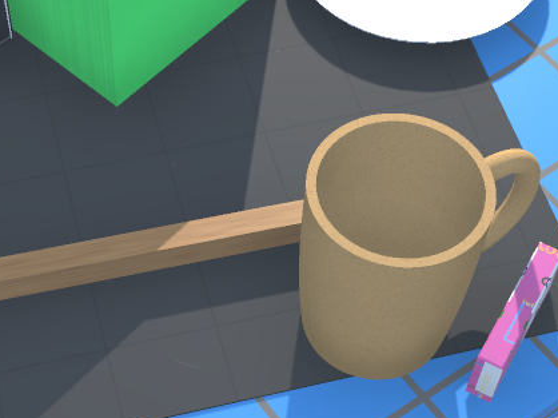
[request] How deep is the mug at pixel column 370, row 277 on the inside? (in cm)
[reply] 8.8
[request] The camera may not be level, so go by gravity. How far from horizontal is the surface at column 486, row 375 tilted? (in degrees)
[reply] 90
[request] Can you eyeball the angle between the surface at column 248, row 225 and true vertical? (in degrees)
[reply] 89
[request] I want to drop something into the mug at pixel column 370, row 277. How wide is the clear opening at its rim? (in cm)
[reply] 6.4
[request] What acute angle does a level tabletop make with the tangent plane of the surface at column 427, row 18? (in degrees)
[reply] 0
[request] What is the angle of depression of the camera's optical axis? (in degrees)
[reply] 55
